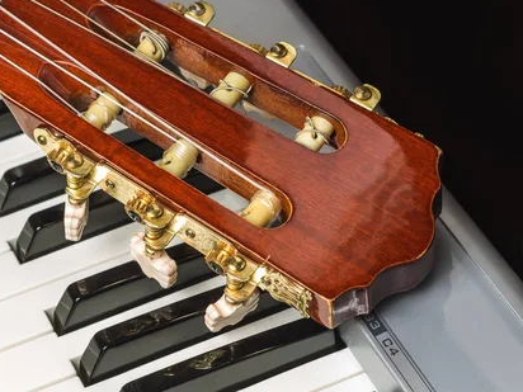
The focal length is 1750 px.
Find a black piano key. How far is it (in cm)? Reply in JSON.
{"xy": [100, 221], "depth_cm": 68.4}
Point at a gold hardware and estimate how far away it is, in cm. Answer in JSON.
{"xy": [174, 225], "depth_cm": 61.7}
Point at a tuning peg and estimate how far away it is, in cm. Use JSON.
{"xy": [229, 311], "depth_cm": 61.1}
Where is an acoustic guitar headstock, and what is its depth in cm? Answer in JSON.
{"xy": [212, 126], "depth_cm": 63.4}
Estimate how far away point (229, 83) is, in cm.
64.4
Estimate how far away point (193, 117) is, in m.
0.637
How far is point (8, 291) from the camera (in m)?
0.675
